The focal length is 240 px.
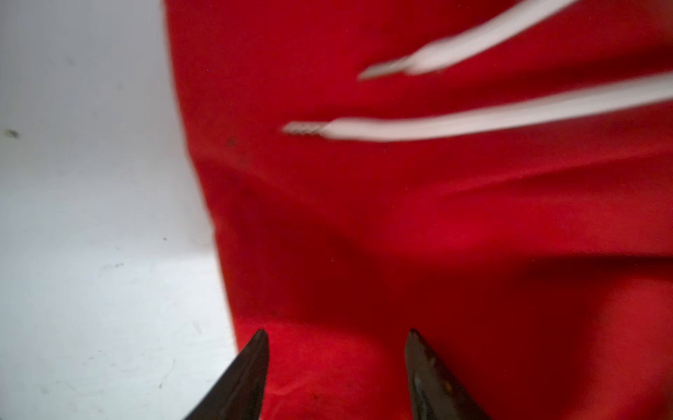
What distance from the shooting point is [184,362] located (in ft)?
0.478

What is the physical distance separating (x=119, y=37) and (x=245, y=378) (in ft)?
0.568

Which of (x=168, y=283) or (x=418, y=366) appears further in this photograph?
(x=168, y=283)

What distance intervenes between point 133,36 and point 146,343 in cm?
16.6

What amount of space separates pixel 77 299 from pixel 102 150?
83mm

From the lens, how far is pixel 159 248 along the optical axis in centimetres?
14.0

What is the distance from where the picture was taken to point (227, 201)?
0.460 feet

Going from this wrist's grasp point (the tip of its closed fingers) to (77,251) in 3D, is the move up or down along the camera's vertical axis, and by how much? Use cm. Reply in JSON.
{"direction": "up", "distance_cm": 2.6}

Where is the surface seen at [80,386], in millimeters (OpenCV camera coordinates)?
(-153, 102, 142)

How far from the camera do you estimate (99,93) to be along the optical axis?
131mm

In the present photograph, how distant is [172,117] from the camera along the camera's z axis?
13.5 cm

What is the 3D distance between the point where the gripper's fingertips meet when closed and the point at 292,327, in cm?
5.6

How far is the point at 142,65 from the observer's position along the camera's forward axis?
0.131 metres

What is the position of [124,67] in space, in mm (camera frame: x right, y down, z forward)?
(-117, -71, 131)

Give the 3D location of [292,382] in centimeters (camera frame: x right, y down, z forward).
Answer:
(-2.7, 10.3, 14.7)

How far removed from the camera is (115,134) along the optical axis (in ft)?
0.436

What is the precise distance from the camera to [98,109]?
13.1 cm

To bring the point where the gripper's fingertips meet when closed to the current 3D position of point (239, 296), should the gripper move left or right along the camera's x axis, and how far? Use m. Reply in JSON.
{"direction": "left", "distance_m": 0.057}

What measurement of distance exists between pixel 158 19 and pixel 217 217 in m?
0.107

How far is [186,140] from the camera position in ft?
0.446

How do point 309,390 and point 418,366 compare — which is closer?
point 418,366

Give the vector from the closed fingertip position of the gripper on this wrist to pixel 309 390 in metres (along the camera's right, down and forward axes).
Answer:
(-0.015, 0.057, 0.054)

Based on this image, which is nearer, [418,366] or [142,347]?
[418,366]

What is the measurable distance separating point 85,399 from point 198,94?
184 mm

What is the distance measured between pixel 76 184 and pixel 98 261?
43mm
